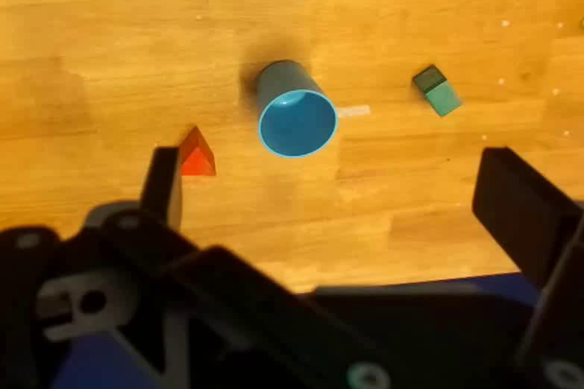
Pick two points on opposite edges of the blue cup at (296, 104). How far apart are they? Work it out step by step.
True span: about 9.8 cm
Endpoints: (295, 62), (299, 156)
Span in pixels = sqrt((299 - 295)^2 + (156 - 62)^2) = 94 px
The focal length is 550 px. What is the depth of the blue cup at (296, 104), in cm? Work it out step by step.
Depth = focal length * true span / span in pixels = 550 * 9.8 / 94 = 57.3 cm
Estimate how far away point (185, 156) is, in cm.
59.1
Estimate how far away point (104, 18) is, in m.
0.537
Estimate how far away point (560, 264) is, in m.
0.097
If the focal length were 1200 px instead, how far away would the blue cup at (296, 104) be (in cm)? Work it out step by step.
Depth = focal length * true span / span in pixels = 1200 * 9.8 / 94 = 125.1 cm
